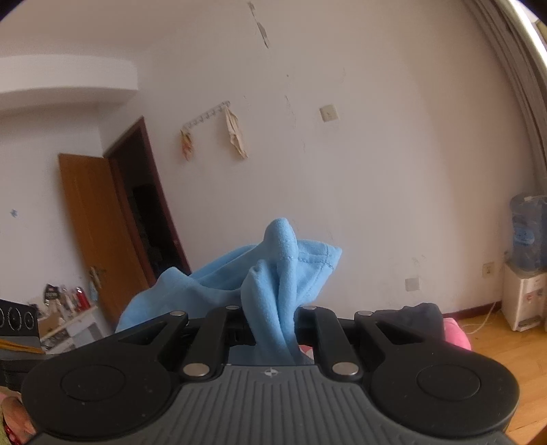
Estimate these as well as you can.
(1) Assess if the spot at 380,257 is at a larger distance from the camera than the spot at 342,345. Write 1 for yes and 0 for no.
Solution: 1
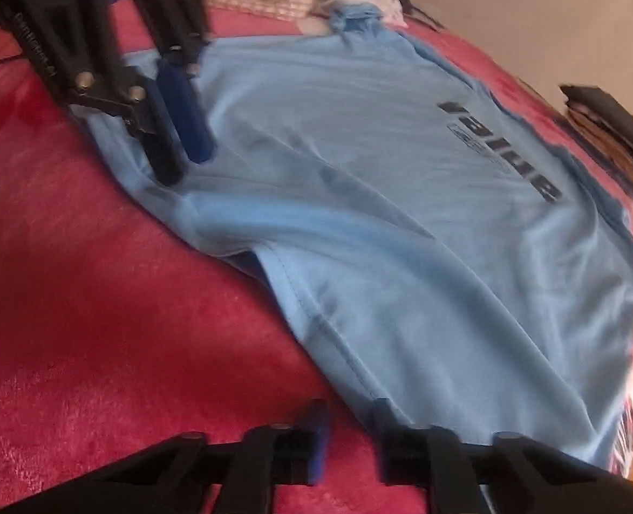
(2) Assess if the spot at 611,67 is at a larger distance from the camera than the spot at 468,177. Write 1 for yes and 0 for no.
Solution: 1
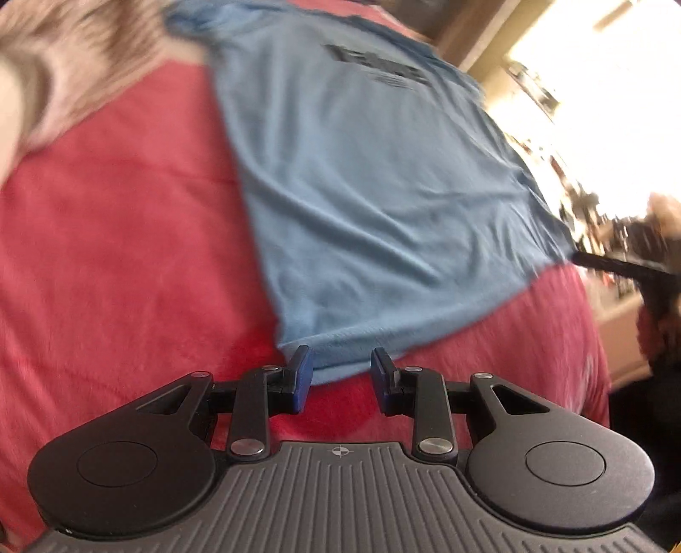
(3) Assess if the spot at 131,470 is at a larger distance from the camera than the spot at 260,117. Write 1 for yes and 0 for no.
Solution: 0
